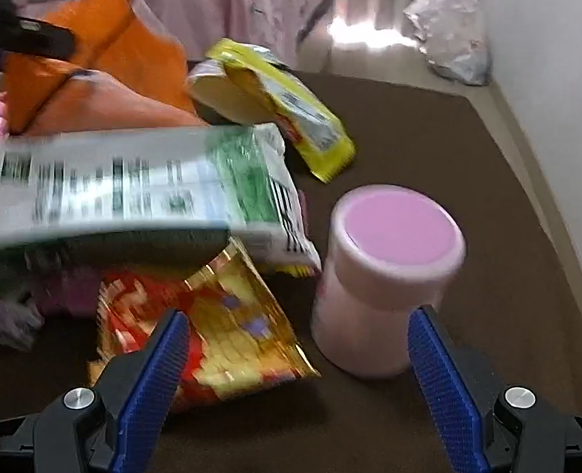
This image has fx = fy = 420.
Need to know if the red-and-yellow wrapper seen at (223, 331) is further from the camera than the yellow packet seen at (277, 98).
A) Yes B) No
B
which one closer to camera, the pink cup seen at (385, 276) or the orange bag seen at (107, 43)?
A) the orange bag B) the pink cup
B
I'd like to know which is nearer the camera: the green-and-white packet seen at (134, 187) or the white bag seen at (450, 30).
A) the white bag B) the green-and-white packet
B
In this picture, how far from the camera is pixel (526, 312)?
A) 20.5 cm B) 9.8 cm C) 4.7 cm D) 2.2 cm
A
